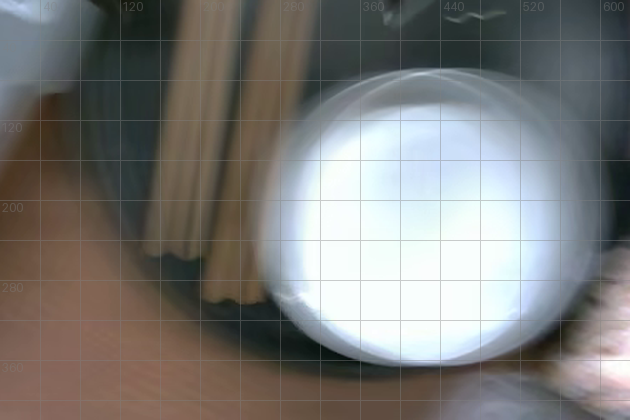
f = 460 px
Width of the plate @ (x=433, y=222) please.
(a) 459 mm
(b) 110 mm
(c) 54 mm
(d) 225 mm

d

